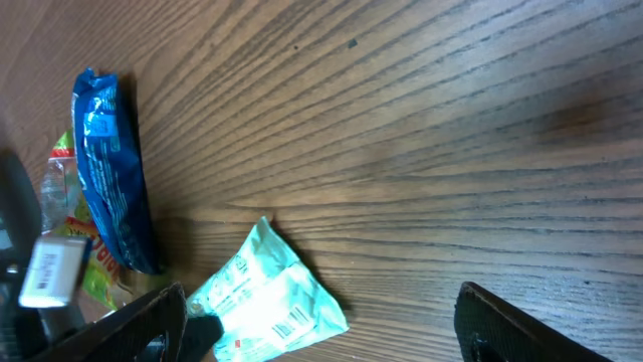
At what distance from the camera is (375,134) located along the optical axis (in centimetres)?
16.3

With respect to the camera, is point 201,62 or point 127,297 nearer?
point 201,62

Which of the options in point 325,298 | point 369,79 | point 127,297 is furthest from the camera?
point 127,297

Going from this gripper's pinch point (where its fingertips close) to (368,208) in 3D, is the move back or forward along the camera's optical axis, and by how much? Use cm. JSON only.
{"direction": "forward", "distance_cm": 8.3}

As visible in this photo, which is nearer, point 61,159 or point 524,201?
point 524,201

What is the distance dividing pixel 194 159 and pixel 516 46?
0.214 meters

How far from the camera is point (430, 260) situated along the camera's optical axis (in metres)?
0.167

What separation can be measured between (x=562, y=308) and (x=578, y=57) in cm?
10.3

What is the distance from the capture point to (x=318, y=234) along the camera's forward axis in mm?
202

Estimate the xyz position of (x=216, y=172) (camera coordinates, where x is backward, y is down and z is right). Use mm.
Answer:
(-238, -5, -75)

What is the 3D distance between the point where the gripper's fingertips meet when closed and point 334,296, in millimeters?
123

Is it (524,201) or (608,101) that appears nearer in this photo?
(608,101)

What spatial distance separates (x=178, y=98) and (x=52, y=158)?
0.537 feet

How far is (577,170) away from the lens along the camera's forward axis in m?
0.123

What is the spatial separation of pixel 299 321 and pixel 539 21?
19.7 cm

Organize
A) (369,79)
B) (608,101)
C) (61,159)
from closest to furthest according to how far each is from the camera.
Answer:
(608,101)
(369,79)
(61,159)

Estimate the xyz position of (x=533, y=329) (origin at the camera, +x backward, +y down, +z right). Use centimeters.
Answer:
(-6.5, 3.0, 4.4)

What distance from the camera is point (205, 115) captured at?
22.7 centimetres

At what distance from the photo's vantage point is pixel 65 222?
30.8cm

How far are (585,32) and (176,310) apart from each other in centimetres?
15.8

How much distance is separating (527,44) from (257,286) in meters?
0.193

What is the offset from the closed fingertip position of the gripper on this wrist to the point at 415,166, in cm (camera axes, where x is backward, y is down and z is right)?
(-6.2, -4.1, 4.7)

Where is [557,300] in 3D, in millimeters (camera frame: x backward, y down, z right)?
(-140, 52, 103)

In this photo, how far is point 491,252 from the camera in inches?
5.87

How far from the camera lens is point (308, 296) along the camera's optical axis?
0.683 feet

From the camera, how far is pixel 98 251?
1.042 feet

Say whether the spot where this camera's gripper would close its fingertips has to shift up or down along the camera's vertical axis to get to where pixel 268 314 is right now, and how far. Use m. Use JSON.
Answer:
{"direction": "down", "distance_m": 0.055}
